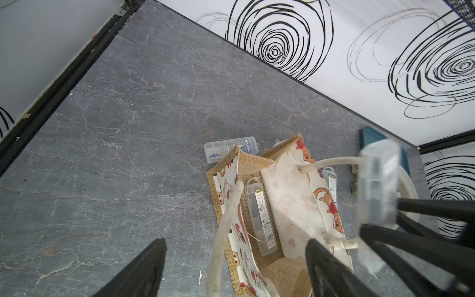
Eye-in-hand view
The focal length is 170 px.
The lateral shift required before the jaws line up with the canvas bag near (304,214) is 12.7 centimeters right.
In the gripper's forward direction, the gap from the tips to the canvas bag near (304,214) measures 16.2 centimeters.
